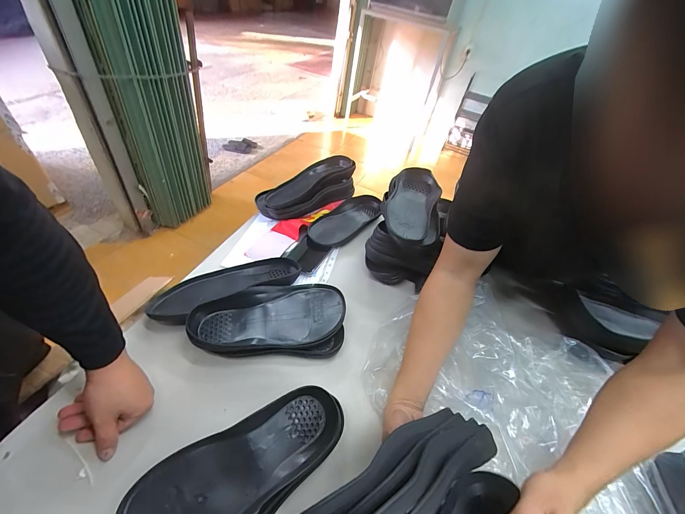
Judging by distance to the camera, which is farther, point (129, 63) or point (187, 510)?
point (129, 63)

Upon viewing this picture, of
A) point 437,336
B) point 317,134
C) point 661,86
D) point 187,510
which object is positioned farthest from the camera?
point 317,134

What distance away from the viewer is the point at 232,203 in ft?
5.799

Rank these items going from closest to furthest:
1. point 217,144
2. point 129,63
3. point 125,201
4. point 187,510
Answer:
1. point 187,510
2. point 129,63
3. point 125,201
4. point 217,144

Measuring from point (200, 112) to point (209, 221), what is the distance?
55.2 cm

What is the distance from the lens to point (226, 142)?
1995mm

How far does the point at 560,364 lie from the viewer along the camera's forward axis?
0.558 m

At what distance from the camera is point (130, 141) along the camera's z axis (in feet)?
3.994

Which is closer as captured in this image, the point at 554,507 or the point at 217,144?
the point at 554,507

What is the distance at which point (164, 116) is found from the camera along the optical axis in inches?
48.60

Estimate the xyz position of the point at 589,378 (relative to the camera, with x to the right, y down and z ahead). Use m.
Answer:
(0.456, 0.224, 0.544)

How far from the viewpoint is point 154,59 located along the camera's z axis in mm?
1062

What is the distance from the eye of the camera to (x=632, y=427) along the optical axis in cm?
35.7

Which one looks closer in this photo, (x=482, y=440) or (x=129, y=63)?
(x=482, y=440)

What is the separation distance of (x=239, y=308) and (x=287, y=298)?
0.082 metres

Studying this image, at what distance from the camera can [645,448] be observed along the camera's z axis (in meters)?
0.349

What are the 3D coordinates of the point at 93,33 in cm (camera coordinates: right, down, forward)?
(-79.6, -71.3, 94.1)

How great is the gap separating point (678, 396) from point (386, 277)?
43.2 cm

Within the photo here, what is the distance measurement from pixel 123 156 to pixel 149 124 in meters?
0.182

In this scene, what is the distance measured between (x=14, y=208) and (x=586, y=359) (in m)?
0.850

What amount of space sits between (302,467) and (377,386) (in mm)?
171

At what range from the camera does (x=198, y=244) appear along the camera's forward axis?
58.55 inches

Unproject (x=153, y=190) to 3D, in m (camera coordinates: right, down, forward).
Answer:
(-0.897, -0.314, 1.399)
